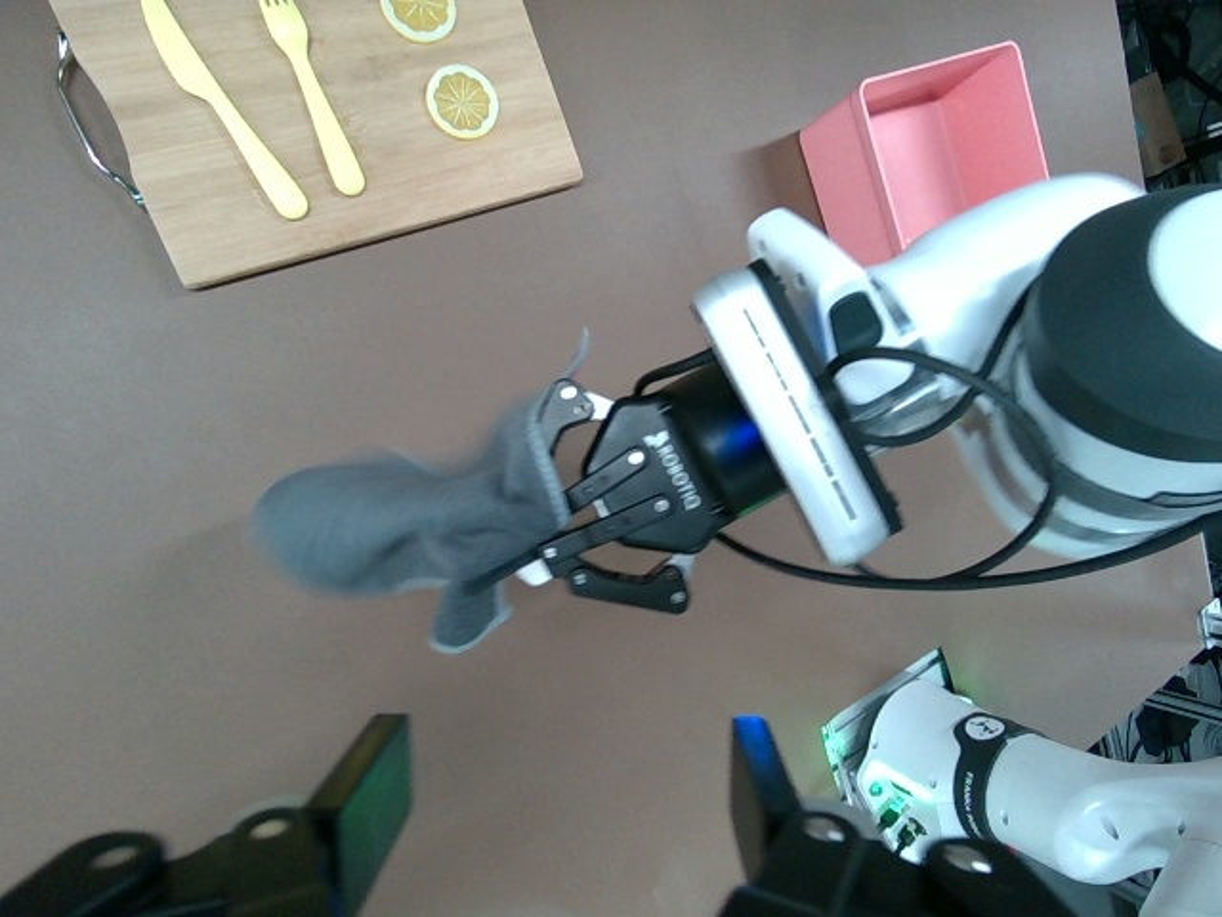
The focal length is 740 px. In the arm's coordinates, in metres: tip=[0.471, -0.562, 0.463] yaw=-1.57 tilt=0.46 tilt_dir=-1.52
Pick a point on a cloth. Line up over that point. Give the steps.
Cloth: at (384, 524)
Spot straight below the gripper: (401, 574)
Error right in the image: about -0.007 m
Error up in the image: about 0.026 m
Image right, in the arm's axes = (cos(yaw), sin(yaw)) = (cos(-1.57), sin(-1.57)) = (0.001, -1.000)
Image up, in the arm's axes = (-sin(yaw), cos(yaw)) = (1.000, 0.001)
Move = error right * image right + error up * image up = -0.007 * (0.001, -1.000) + 0.026 * (1.000, 0.001) = (0.026, 0.007) m
New position = tip + move = (0.471, -0.562) + (0.026, 0.007) = (0.497, -0.555) m
Distance to move = sqrt(0.026^2 + 0.007^2) = 0.027 m
Lined up before the move (within 0.02 m)? 0.027 >= 0.02, so no
